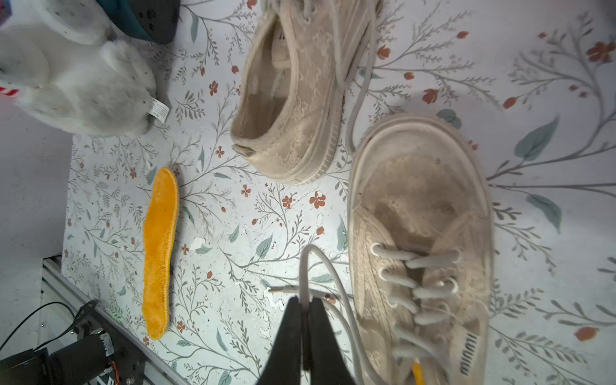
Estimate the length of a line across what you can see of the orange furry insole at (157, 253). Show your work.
Actual size ~ 23.5 cm
Endpoints: (150, 337), (165, 167)
Size in pixels = sqrt((165 - 150)**2 + (337 - 167)**2) = 171 px
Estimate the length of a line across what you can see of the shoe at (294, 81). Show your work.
Actual size ~ 8.3 cm
Endpoints: (244, 67), (342, 95)
Size in pixels = sqrt((342 - 244)**2 + (95 - 67)**2) = 102 px
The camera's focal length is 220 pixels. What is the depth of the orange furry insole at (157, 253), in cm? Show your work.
Depth = focal length * actual size / size in pixels = 220 * 23.5 / 171 = 30.2 cm
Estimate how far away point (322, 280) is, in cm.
21.9
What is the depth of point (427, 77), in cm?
18.0
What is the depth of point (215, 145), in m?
0.28
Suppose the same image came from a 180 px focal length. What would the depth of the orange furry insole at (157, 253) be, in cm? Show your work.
Depth = focal length * actual size / size in pixels = 180 * 23.5 / 171 = 24.7 cm
